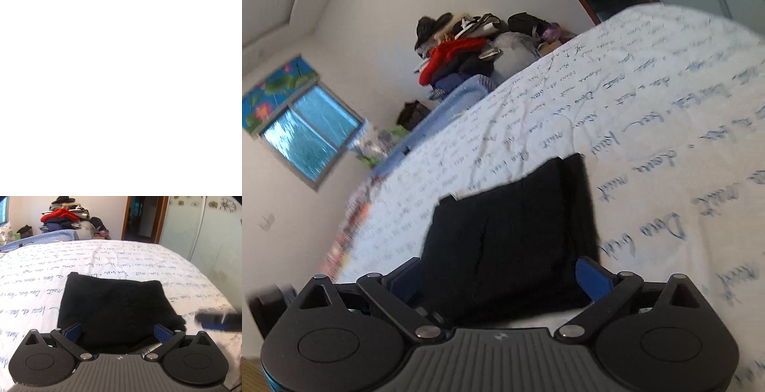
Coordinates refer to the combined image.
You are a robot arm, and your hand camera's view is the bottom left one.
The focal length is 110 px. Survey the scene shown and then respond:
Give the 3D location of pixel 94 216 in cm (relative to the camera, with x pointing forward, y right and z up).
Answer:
(194.2, -52.7, 175.2)

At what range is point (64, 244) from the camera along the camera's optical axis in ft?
1.825

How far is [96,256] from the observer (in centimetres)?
44.0

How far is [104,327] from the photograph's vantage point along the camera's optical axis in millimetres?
197

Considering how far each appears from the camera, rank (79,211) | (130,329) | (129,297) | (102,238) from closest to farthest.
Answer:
(130,329), (129,297), (79,211), (102,238)

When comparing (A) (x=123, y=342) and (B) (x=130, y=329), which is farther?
(B) (x=130, y=329)

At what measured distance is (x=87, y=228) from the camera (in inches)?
68.33

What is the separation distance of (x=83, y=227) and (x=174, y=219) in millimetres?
1528

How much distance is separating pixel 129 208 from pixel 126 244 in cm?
215.2

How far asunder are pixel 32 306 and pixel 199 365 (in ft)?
0.995

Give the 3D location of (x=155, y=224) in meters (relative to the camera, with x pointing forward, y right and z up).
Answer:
(2.185, 0.859, 1.760)

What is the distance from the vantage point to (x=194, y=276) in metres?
0.431

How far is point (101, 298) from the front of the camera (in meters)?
0.254

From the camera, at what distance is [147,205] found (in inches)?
115.94

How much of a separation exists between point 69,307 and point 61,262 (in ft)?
0.813

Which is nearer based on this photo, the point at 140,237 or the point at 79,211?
the point at 79,211

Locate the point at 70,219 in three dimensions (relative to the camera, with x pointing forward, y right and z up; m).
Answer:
(1.464, -0.844, 1.353)

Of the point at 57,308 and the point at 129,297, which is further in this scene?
the point at 129,297

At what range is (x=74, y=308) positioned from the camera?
0.222 meters

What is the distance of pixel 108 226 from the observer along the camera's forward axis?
7.125 feet

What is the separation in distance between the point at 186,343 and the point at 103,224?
2661mm

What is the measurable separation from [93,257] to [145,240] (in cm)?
366.0

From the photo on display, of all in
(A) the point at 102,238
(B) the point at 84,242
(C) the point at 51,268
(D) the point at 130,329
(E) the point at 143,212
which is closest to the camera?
(D) the point at 130,329
